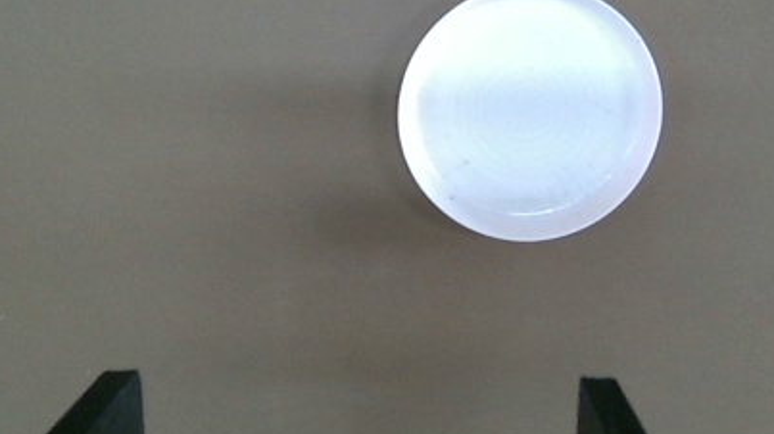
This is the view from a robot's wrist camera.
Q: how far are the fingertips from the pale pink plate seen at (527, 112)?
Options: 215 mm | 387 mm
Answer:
387 mm
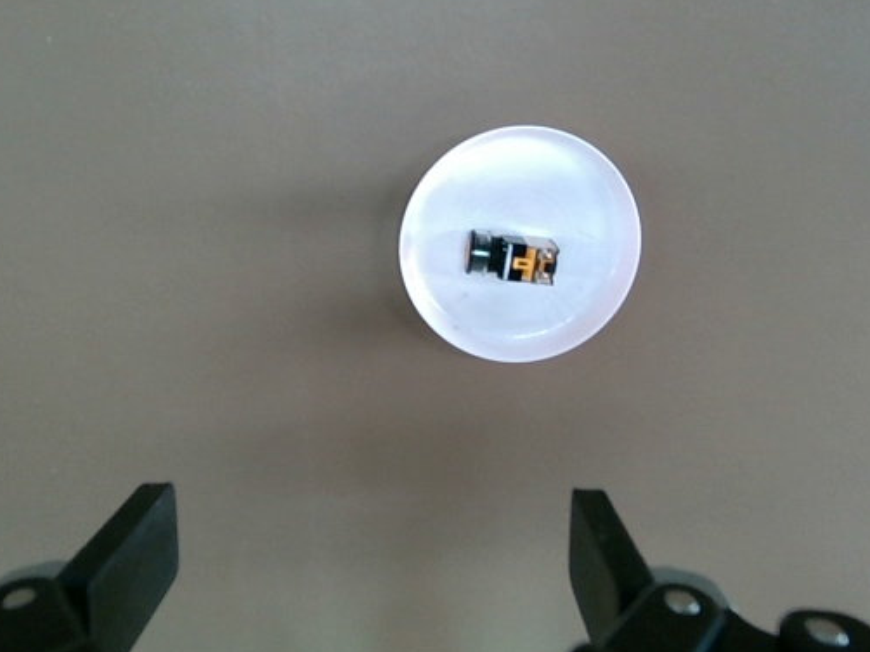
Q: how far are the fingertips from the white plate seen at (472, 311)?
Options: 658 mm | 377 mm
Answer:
377 mm
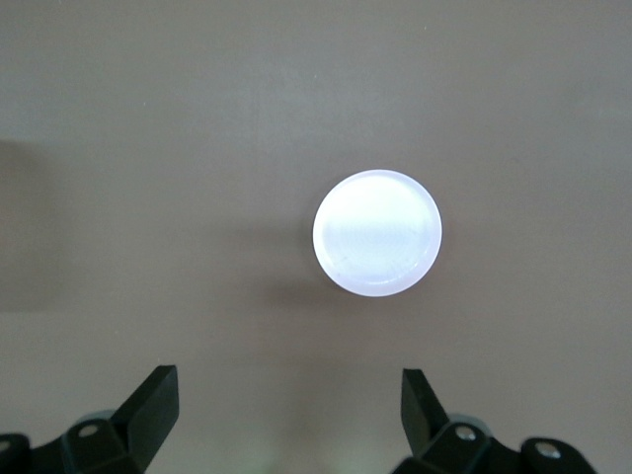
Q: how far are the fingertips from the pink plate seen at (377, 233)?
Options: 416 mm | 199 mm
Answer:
416 mm
